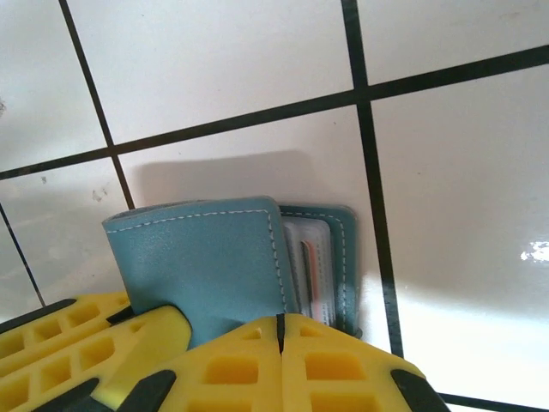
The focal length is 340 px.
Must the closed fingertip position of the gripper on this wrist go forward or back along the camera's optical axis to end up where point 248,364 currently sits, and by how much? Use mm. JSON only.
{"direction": "back", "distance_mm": 22}

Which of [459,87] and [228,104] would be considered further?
[228,104]

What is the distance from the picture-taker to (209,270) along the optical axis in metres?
0.110

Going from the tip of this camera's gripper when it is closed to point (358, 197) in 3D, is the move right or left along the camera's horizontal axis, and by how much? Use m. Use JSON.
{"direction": "right", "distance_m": 0.023}

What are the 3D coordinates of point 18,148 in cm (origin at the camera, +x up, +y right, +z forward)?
(2.9, -12.2, 16.1)

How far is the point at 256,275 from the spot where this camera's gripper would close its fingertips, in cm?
1.9

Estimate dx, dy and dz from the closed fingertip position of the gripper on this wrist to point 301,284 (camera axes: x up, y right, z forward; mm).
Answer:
(12, 6, 8)

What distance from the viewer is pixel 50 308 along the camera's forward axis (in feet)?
0.432

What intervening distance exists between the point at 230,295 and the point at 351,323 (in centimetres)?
4.1

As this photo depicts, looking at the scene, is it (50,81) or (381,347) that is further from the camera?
(50,81)

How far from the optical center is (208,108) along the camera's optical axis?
111 mm

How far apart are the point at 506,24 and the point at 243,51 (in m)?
0.066

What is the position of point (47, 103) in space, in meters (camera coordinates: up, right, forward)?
(0.045, -0.096, 0.142)

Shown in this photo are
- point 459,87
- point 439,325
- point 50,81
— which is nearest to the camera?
point 459,87

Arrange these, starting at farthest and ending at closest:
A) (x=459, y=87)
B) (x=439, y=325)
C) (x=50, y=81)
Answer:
(x=50, y=81)
(x=439, y=325)
(x=459, y=87)

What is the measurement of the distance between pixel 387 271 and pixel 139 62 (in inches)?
4.27

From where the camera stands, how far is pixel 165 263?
0.115m

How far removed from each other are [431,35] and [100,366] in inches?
5.08

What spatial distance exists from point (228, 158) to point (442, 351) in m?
0.093

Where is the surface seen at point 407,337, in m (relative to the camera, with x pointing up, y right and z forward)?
(-0.042, 0.043, 0.110)

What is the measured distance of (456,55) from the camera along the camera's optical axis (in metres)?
0.079

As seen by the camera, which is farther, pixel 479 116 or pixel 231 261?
pixel 231 261

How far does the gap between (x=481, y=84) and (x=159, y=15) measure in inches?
3.78

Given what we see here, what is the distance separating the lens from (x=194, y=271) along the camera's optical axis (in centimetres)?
11.3

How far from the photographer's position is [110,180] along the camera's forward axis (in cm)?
14.2

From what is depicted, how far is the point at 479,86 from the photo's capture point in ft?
0.262

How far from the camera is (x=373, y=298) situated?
0.110 m
